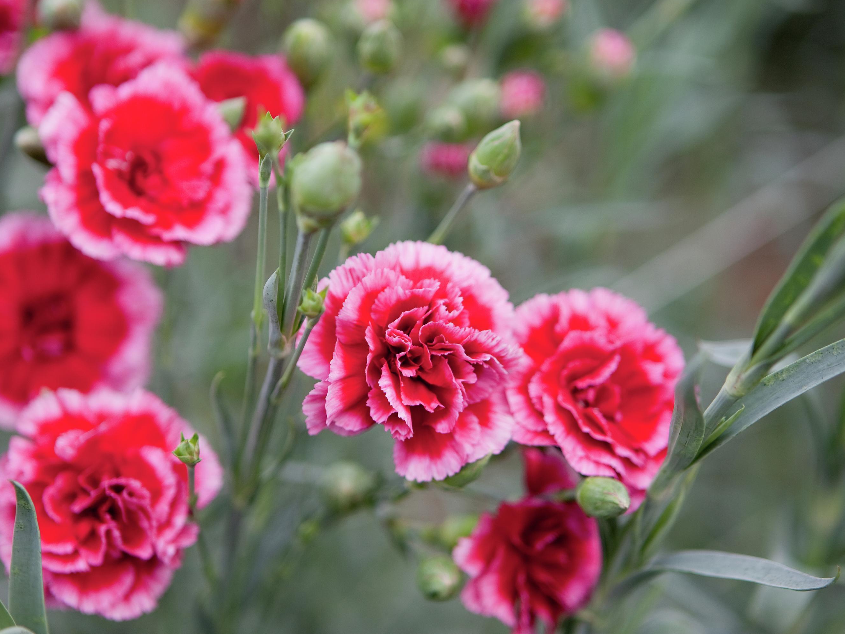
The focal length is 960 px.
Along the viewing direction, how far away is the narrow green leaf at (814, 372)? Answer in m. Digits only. 0.179
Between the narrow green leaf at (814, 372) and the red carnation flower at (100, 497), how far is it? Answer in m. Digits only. 0.143
